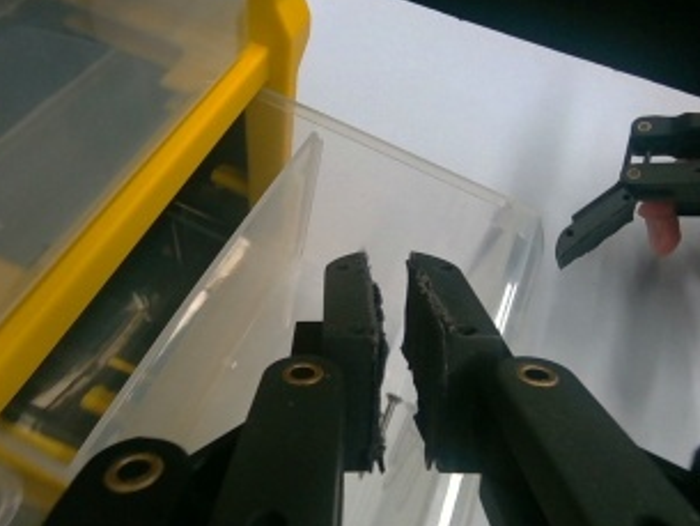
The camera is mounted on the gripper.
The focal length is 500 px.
The depth of the point at x=467, y=28 is 384 mm.
The distance between the lens and the point at x=620, y=203 is 213 mm.
The point at x=462, y=26 sits 386 mm from the camera.
The image puts the point at x=226, y=274 at a depth of 136 mm.
